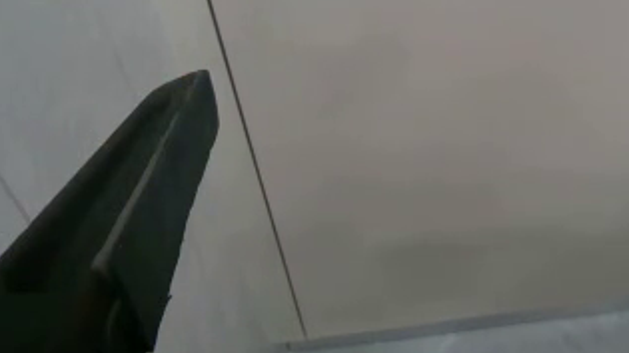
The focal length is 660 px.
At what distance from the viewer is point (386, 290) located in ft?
2.177

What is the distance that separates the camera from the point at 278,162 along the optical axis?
536 mm

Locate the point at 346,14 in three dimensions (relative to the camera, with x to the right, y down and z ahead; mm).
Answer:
(23, -109, 434)

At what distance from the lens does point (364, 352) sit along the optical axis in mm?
730

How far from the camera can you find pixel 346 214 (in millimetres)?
577

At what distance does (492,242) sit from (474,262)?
3.3 cm

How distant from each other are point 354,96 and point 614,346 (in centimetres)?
44.2

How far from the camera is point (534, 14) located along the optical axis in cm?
43.1

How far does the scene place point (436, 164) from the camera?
0.533 m

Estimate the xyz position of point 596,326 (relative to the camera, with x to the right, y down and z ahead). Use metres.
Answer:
(0.317, 0.170, 0.708)

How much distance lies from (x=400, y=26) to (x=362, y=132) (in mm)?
100

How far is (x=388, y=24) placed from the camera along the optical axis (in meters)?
0.437

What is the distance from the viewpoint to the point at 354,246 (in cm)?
61.1

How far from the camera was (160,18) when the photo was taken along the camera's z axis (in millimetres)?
440

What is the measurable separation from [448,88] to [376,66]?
0.194 feet

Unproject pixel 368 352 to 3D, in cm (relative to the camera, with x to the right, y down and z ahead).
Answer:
(6.2, 19.1, 72.9)

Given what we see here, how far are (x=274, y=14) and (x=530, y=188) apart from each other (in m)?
0.276

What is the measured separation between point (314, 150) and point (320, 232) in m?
0.100
